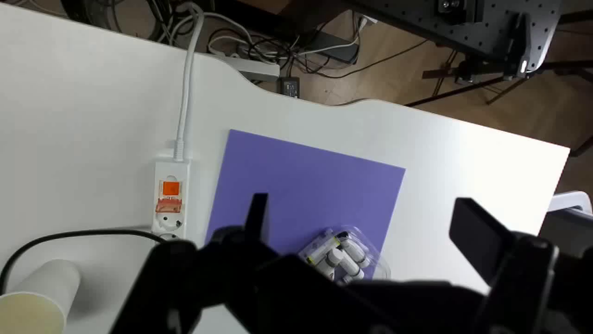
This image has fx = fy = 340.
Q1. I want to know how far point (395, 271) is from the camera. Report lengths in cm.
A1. 68.0 centimeters

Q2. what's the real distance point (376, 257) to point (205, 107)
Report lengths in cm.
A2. 41.7 centimeters

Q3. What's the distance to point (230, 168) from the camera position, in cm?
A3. 54.7 centimeters

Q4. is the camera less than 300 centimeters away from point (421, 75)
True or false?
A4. true

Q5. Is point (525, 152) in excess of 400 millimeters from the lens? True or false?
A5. true

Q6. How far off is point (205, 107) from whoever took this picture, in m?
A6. 0.515 meters

